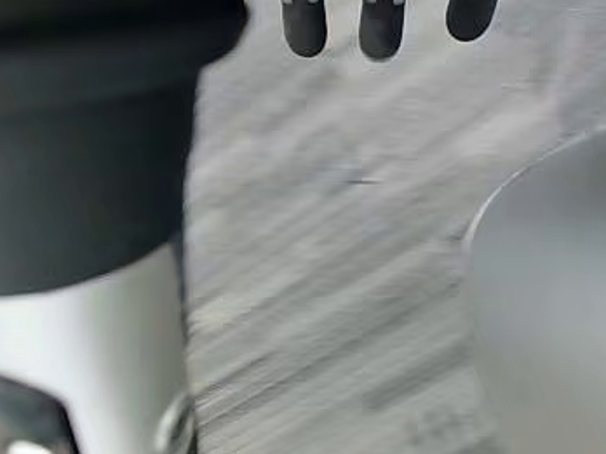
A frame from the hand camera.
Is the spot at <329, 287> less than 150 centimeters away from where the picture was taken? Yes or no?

Yes.

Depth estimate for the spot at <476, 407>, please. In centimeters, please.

54.2

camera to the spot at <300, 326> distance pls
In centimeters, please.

60.9

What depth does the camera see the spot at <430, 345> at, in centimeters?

56.2

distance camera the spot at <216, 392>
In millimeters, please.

666

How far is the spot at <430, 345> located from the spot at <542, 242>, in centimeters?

39.7

